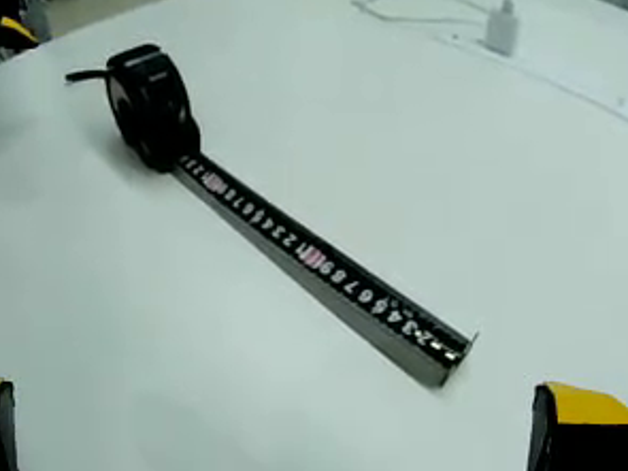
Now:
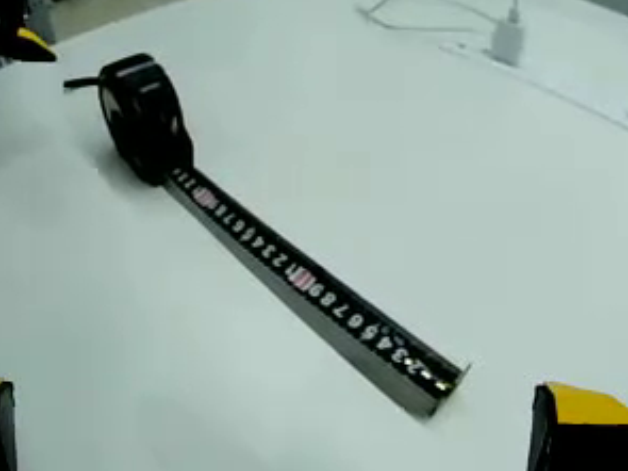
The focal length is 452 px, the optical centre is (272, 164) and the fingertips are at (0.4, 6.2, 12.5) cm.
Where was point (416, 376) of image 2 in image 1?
[426, 346]
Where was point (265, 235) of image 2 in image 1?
[274, 217]
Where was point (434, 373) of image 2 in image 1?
[443, 343]
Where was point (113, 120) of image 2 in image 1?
[120, 109]
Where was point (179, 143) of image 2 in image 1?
[187, 131]
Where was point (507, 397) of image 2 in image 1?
[512, 366]
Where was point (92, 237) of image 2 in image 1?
[94, 226]
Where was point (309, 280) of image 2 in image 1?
[320, 258]
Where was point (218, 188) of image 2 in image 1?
[227, 174]
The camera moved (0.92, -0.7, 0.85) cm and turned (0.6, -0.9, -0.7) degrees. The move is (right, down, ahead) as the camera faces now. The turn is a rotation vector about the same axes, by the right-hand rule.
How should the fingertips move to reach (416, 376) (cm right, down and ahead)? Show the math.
Same point in image 1: (426, 346)
Lens distortion: too large to triangulate
Estimated depth ≈ 18.6 cm
Right of the camera ≈ 6.7 cm
Down from the camera ≈ 9.8 cm
From the fingertips = (right, down, depth) − fingertips = (6.7, 9.8, 18.6) − (0.4, 6.2, 12.5) = (6.3, 3.6, 6.1) cm
Between the fingers? no
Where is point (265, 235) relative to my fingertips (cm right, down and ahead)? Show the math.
Same point in image 1: (274, 217)
Lens distortion: too large to triangulate
Estimated depth ≈ 27.0 cm
Right of the camera = (x − centre x) × depth / focal length = (265 − 272) × 27.0 / 452 = -0.4 cm
Down from the camera = (y − centre y) × depth / focal length = (235 − 164) × 27.0 / 452 = 4.2 cm
From the fingertips = (right, down, depth) − fingertips = (-0.4, 4.2, 27.0) − (0.4, 6.2, 12.5) = (-0.8, -2.0, 14.5) cm
Between the fingers? no
